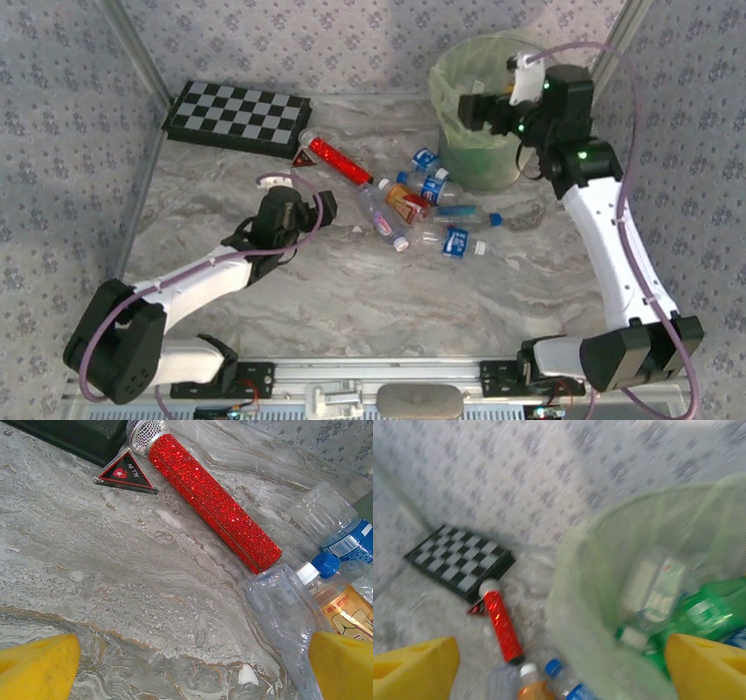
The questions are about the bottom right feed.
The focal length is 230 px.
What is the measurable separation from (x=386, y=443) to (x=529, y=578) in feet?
1.774

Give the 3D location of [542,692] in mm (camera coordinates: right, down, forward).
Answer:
(-29, 216, 370)

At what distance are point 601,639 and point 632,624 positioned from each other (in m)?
0.167

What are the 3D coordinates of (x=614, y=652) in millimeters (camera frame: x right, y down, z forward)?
(37, 62, 154)

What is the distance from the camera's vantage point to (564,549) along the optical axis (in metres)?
0.229

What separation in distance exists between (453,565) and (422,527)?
0.305 metres

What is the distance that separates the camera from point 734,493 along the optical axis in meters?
0.260

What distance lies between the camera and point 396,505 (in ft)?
2.488

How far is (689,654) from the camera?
3.07 inches

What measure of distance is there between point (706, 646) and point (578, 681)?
0.336 metres

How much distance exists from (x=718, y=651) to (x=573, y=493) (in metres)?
0.474

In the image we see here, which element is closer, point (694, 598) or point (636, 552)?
point (694, 598)

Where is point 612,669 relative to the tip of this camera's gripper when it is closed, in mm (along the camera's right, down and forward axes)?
(34, 38, 59)

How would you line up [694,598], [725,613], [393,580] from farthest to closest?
[393,580]
[694,598]
[725,613]

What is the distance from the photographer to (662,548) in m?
0.327

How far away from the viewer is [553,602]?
0.190m

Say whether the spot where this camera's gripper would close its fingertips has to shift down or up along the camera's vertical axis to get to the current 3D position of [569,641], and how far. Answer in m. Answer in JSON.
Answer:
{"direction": "down", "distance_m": 0.026}

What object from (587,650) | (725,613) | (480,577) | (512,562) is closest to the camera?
(587,650)

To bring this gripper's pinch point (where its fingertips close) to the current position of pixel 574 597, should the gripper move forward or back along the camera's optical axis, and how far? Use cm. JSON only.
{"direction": "forward", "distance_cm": 8.7}

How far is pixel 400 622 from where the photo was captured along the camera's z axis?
609mm

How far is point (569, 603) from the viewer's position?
179 mm

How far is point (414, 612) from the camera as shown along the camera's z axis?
623mm

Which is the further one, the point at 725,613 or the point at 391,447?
the point at 391,447

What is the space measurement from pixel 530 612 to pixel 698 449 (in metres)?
0.457

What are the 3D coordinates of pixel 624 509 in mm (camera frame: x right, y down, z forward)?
(79, -62, 280)

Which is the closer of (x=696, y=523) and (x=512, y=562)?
(x=696, y=523)

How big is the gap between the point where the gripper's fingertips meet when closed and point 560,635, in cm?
9.0
